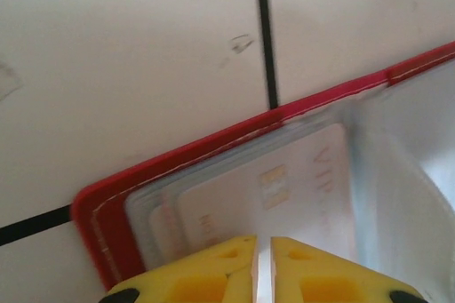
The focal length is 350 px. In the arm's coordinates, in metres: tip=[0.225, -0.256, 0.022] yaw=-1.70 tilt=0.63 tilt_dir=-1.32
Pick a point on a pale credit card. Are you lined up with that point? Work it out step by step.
Pale credit card: pixel (279, 194)
Going straight down, the gripper lands at: (248, 238)
Error right in the picture ≈ 0.011 m
Error up in the picture ≈ 0.010 m
Picture right, in the arm's axes = (cos(yaw), sin(yaw)) = (cos(-1.70), sin(-1.70)) = (-0.129, -0.992)
Picture up, in the arm's axes = (-sin(yaw), cos(yaw)) = (0.992, -0.129)
Move = error right * picture right + error up * picture up = 0.011 * (-0.129, -0.992) + 0.010 * (0.992, -0.129) = (0.009, -0.012) m
New position = tip + move = (0.225, -0.256) + (0.009, -0.012) = (0.234, -0.268) m
Distance to move = sqrt(0.009^2 + (-0.012)^2) = 0.015 m
Lined up (within 0.02 m)? 0.015 < 0.02, so yes
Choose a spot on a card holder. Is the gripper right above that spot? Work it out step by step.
Card holder: pixel (101, 229)
Going straight down, the gripper lands at: (248, 238)
Error right in the picture ≈ -0.037 m
Error up in the picture ≈ 0.012 m
Picture right, in the arm's axes = (cos(yaw), sin(yaw)) = (cos(-1.70), sin(-1.70)) = (-0.129, -0.992)
Picture up, in the arm's axes = (-sin(yaw), cos(yaw)) = (0.992, -0.129)
Move = error right * picture right + error up * picture up = -0.037 * (-0.129, -0.992) + 0.012 * (0.992, -0.129) = (0.017, 0.035) m
New position = tip + move = (0.225, -0.256) + (0.017, 0.035) = (0.242, -0.221) m
Distance to move = sqrt(0.017^2 + 0.035^2) = 0.039 m
Lined up (within 0.02 m)? 0.039 >= 0.02, so no
